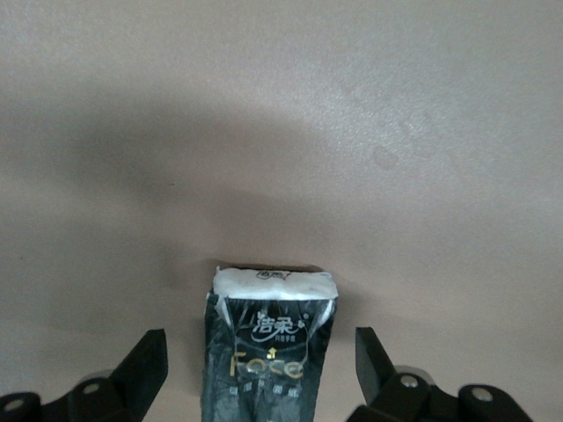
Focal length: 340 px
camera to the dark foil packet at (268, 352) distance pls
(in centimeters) Approximately 13.7cm.
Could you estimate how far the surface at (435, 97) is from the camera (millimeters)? Approximately 140mm.
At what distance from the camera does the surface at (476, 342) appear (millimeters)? Approximately 170mm.
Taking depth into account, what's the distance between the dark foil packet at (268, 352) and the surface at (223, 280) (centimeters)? Approximately 3.4cm.
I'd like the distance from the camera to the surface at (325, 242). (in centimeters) Approximately 15.3cm.
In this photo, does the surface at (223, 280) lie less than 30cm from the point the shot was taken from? Yep.
